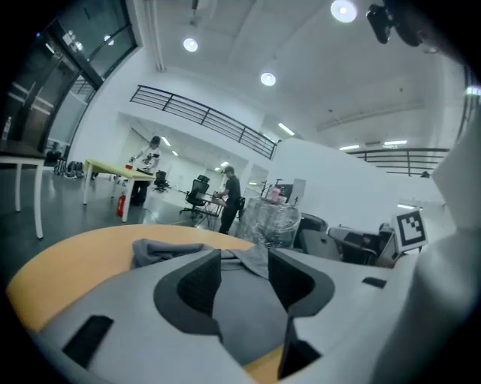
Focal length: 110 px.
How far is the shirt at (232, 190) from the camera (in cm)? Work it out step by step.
Actual size ≈ 52.8 cm
Opposite edges: (231, 177), (234, 202)
Size in the image = sqrt((234 - 231)^2 + (202 - 177)^2) = 25 px
Distance = focal length * actual size / size in the image = 110 * 52.8 / 25 = 232.3 cm
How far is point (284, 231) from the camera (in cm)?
115.5
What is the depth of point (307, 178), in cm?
269.5
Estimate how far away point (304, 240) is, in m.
0.668
